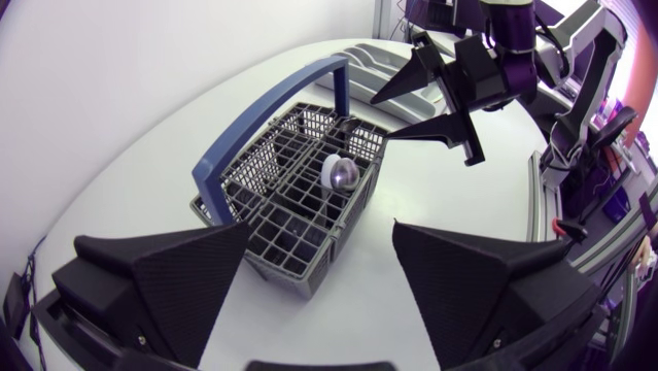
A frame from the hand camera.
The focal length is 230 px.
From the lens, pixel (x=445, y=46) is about 910 mm away.
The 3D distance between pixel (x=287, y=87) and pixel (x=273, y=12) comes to 707 mm.
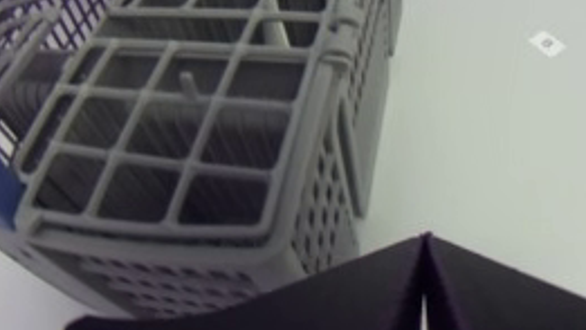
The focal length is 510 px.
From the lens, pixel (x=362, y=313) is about 62 mm away.
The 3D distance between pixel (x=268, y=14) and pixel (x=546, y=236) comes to 153 mm.
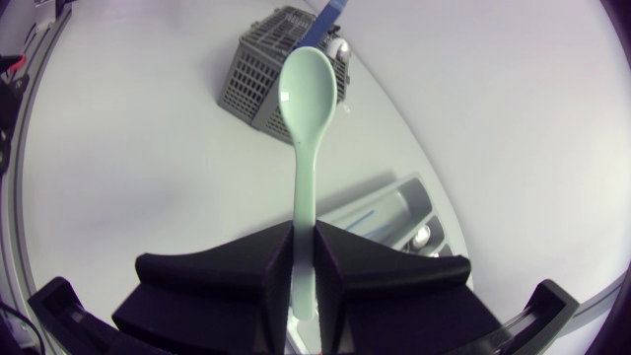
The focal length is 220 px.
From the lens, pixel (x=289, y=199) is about 301 mm away.
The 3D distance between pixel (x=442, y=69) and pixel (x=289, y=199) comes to 579 mm.
